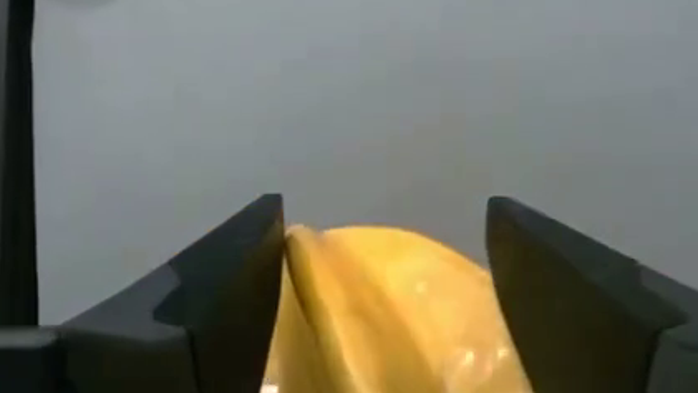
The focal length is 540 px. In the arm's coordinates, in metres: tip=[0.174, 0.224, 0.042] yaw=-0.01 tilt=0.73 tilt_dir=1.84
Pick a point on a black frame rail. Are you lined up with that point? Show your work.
Black frame rail: at (0, 120)
Where the gripper would land, going straight down: (395, 226)
Gap right in the image ≈ -0.139 m
Gap up in the image ≈ 0.046 m
Image right, in the arm's axes = (cos(yaw), sin(yaw)) = (cos(-0.01), sin(-0.01)) = (1.000, -0.010)
Image up, in the arm's axes = (-sin(yaw), cos(yaw)) = (0.010, 1.000)
Move = gap right × image right + gap up × image up = -0.139 × (1.000, -0.010) + 0.046 × (0.010, 1.000) = (-0.139, 0.047) m
Target = tip + move = (0.174, 0.224) + (-0.139, 0.047) = (0.035, 0.271) m
Distance to move = √((-0.139)² + 0.047²) = 0.147 m
Lined up (within 0.02 m)? 0.147 ≥ 0.02, so no
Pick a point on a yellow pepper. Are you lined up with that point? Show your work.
Yellow pepper: at (382, 317)
Where the gripper would land, going straight down: (395, 226)
Gap right in the image ≈ -0.001 m
Gap up in the image ≈ -0.020 m
Image right, in the arm's axes = (cos(yaw), sin(yaw)) = (cos(-0.01), sin(-0.01)) = (1.000, -0.010)
Image up, in the arm's axes = (-sin(yaw), cos(yaw)) = (0.010, 1.000)
Move = gap right × image right + gap up × image up = -0.001 × (1.000, -0.010) + (-0.020) × (0.010, 1.000) = (-0.001, -0.020) m
Target = tip + move = (0.174, 0.224) + (-0.001, -0.020) = (0.173, 0.204) m
Distance to move = √((-0.001)² + (-0.020)²) = 0.02002 m
Lined up (within 0.02 m)? 0.02002 ≥ 0.02, so no
